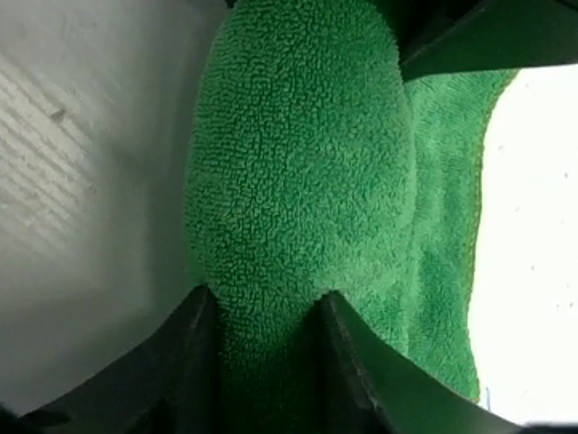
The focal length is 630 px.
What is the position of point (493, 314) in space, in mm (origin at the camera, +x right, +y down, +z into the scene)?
(88, 42, 272)

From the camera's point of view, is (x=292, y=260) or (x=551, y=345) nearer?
(x=292, y=260)

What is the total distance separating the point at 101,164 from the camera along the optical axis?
151 mm

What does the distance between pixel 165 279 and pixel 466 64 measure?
9.3 centimetres

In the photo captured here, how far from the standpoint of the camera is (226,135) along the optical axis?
13.6 cm

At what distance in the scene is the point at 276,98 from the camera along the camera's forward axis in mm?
133

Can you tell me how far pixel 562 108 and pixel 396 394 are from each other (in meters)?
0.246

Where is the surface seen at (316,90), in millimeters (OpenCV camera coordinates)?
(6, -27, 134)

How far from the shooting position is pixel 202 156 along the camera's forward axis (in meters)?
0.140

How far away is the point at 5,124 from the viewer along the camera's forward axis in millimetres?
136

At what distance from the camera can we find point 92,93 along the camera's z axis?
148mm

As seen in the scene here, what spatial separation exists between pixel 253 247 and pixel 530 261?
0.632 ft

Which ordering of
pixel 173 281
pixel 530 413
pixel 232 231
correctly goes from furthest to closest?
1. pixel 530 413
2. pixel 173 281
3. pixel 232 231

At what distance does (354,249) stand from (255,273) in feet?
0.076

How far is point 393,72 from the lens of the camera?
0.458 feet

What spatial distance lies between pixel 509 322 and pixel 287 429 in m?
0.171

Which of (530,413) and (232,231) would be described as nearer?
(232,231)

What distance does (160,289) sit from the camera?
0.542 ft

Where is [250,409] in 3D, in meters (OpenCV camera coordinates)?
(-0.009, 0.042, 0.138)

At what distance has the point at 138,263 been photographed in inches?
6.31

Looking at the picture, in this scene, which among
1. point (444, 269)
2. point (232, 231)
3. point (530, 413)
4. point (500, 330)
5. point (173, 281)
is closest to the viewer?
point (232, 231)

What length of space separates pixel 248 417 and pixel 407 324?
0.069 metres

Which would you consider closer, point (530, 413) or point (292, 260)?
point (292, 260)
